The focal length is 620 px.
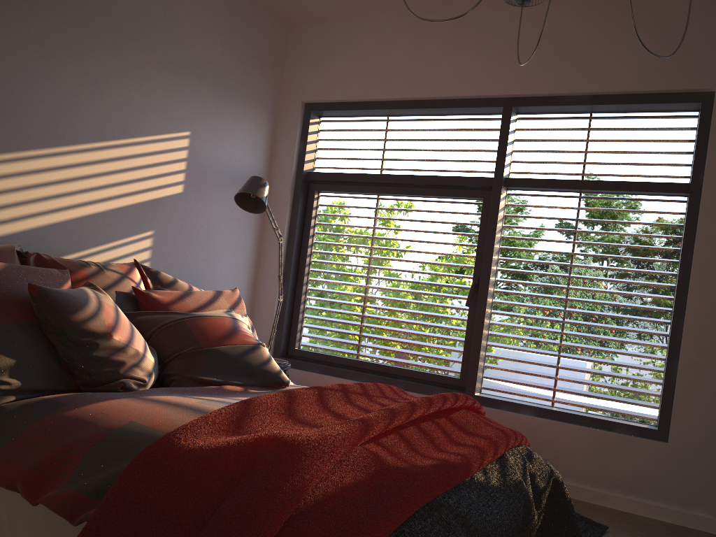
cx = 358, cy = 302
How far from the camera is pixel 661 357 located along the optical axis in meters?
3.55

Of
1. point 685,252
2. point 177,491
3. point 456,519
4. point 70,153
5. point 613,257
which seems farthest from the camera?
point 613,257

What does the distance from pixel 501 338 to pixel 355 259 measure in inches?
46.8

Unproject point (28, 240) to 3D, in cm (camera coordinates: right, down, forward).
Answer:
(-157, -29, 294)

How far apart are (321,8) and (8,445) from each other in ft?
11.5

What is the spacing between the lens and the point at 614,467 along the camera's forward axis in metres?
3.47

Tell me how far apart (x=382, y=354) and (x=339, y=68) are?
6.70ft

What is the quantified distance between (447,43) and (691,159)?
166 centimetres

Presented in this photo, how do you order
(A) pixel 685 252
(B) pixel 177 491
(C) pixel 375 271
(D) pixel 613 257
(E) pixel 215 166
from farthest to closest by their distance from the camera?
1. (C) pixel 375 271
2. (E) pixel 215 166
3. (D) pixel 613 257
4. (A) pixel 685 252
5. (B) pixel 177 491

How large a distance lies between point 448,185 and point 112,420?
283 centimetres

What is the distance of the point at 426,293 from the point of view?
420 cm

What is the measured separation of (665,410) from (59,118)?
3.51 metres

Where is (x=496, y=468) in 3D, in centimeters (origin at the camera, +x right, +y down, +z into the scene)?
(52, 62, 232)

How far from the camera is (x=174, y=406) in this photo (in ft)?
6.76

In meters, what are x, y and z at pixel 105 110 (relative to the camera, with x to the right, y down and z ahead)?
(-1.32, -1.00, 3.24)

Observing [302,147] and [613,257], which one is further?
[302,147]

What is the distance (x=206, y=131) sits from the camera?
394cm

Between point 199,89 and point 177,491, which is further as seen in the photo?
point 199,89

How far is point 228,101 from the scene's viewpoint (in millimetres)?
4092

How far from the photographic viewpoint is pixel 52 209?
3.04m

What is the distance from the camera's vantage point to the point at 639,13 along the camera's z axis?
11.6 ft

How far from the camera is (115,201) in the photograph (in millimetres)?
3367
